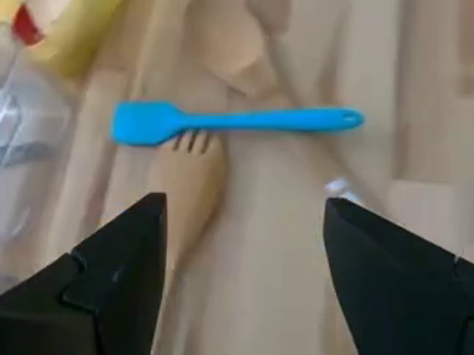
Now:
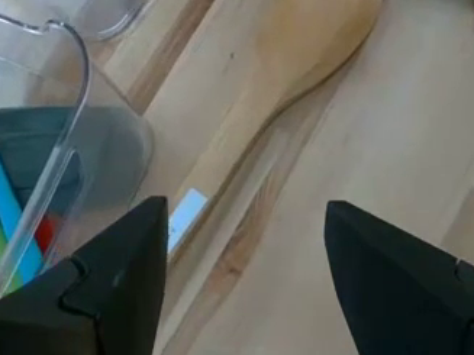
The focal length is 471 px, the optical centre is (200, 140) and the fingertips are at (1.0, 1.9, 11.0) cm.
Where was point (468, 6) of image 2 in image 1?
[281, 146]
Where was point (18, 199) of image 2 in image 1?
out of view
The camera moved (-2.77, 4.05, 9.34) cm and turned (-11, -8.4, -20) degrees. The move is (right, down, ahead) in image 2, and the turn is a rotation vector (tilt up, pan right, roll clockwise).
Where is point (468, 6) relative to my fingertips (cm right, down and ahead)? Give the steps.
In image 1: (281, 146)
Lens distortion: small
With the camera's turn undone = (281, 146) rotated by (11, 8.4, 20) degrees = (363, 96)
Disparity in x = 363 - 468 = -105 px
Pixels from centre = 363 - 200 = 163 px
Depth = (focal length * move right - pixels from centre * move ahead) / disparity = (471 * (-2.77) - 163 * 9.34) / (-105) = (-1304.67 - 1522.42) / (-105) = -2827.09 / (-105) = 26.9 cm
Right of the camera ~ 15.5 cm
Down from the camera ~ -7.7 cm
From the fingertips = (right, down, depth) - fingertips = (15.5, -7.7, 26.9) - (1.0, 1.9, 11.0) = (14.5, -9.6, 15.9) cm
Would the fingertips close on that exact spot? no
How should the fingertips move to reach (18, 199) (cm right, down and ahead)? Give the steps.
In image 1: out of view, so can't triangulate
Depth by eye ~ 25.4 cm
Right of the camera = (x - centre x) * depth / focal length = (18 - 200) * 25.4 / 471 = -9.8 cm
Down from the camera = (y - centre y) * depth / focal length = (199 - 140) * 25.4 / 471 = 3.2 cm
From the fingertips = (right, down, depth) - fingertips = (-9.8, 3.2, 25.4) - (1.0, 1.9, 11.0) = (-10.8, 1.3, 14.4) cm
Would the fingertips close on that exact spot? no
